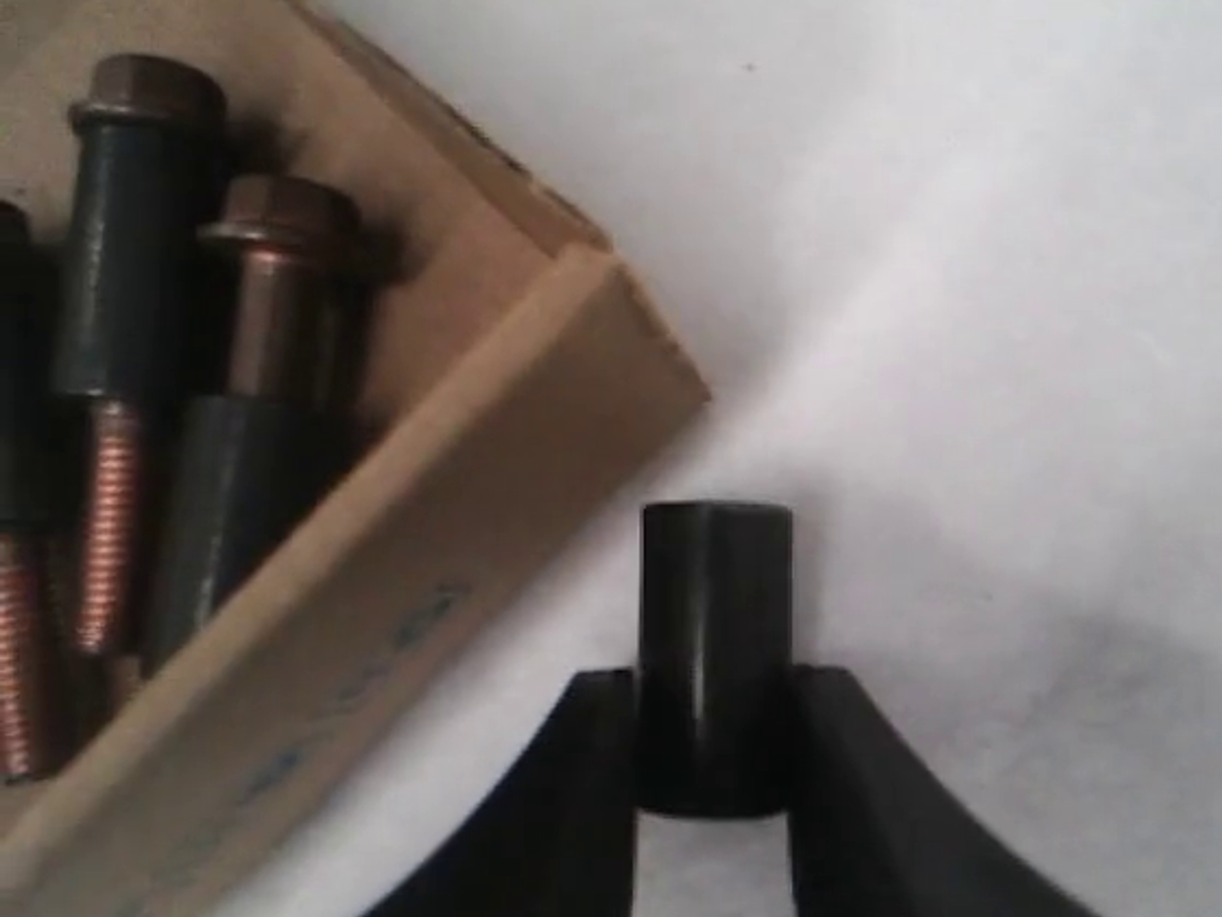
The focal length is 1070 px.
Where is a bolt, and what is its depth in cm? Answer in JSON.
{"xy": [147, 121], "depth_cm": 14.7}
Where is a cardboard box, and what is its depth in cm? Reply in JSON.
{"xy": [526, 378], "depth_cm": 10.1}
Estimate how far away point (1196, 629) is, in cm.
13.7
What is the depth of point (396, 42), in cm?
16.5
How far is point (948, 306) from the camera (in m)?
0.147
